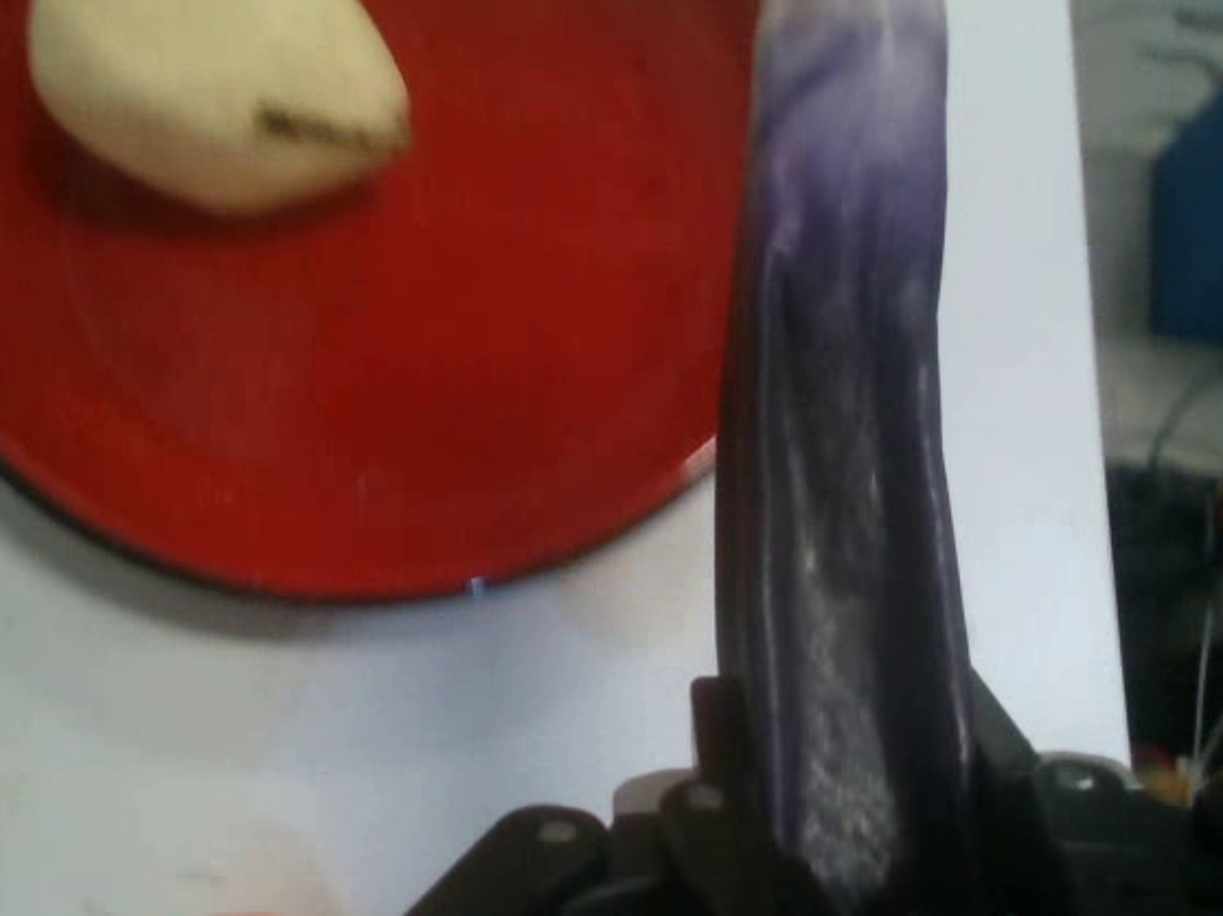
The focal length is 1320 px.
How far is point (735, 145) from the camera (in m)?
0.385
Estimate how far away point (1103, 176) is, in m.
1.093
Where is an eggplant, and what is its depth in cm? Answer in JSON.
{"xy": [853, 505], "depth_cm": 16.7}
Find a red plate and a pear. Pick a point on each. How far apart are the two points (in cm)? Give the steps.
Red plate: at (402, 373), depth ≈ 36.3 cm
Pear: at (213, 99), depth ≈ 31.4 cm
Difference across the image ≈ 6.9 cm
Depth difference = 36.3 - 31.4 = 4.9 cm
Distance = √(difference across the image² + depth difference²) = √(6.9² + 4.9²) = 8.5 cm
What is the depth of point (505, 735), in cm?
34.4
